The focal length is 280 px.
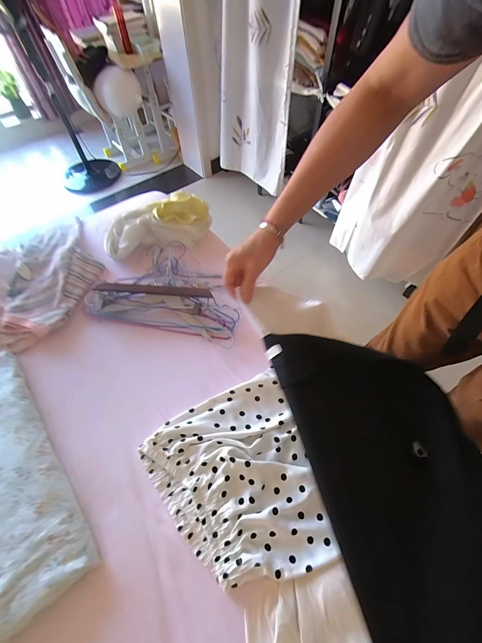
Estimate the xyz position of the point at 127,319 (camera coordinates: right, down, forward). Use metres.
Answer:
(-0.298, -0.006, 0.746)

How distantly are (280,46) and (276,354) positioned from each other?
4.772ft

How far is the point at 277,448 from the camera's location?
0.56 metres

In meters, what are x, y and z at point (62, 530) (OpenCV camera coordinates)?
(-0.302, 0.354, 0.482)

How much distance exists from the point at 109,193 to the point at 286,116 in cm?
118.4

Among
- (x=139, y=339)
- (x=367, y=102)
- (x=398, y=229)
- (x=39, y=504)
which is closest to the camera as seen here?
(x=367, y=102)

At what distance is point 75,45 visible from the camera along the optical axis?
1738 millimetres

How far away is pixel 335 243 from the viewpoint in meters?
1.38

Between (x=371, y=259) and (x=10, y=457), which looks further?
(x=371, y=259)

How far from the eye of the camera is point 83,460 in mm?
604

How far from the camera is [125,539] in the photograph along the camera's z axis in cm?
52.0

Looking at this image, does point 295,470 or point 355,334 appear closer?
point 295,470

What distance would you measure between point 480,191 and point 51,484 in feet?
4.42

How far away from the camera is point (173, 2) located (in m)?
1.25

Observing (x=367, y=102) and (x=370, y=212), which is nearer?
(x=367, y=102)

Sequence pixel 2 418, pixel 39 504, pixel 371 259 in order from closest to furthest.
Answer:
pixel 39 504, pixel 2 418, pixel 371 259

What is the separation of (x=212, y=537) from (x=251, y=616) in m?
0.12

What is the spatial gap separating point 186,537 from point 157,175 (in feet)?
6.54

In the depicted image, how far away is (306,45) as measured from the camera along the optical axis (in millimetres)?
1130

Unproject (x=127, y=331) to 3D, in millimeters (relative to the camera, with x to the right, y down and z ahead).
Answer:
(-299, 25, 750)

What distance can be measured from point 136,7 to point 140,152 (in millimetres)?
713

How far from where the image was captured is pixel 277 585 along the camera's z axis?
0.45 metres

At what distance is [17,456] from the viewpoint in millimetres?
536
